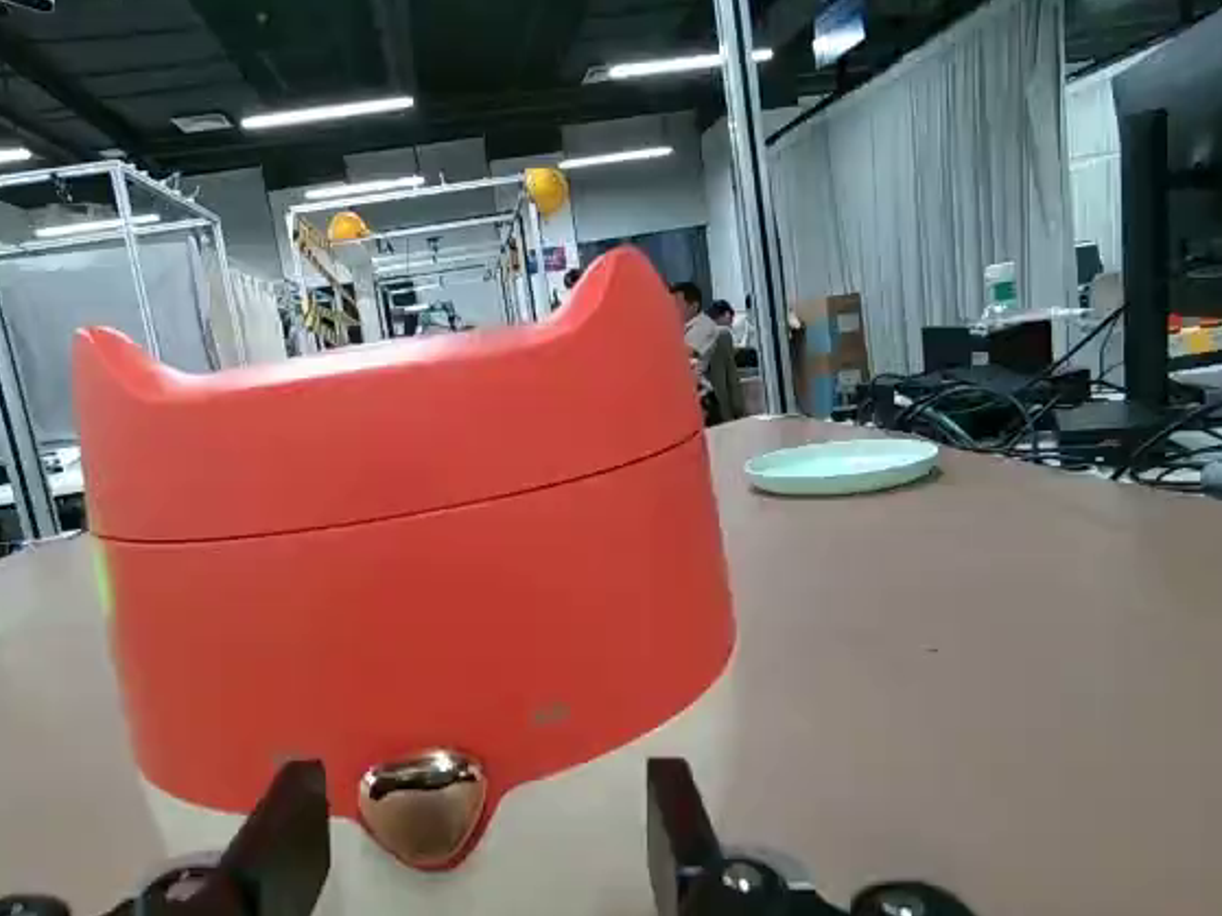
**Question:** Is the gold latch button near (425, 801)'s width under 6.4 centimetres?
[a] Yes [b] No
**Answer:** [a] Yes

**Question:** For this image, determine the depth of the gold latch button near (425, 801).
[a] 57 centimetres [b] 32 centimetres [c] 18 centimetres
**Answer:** [c] 18 centimetres

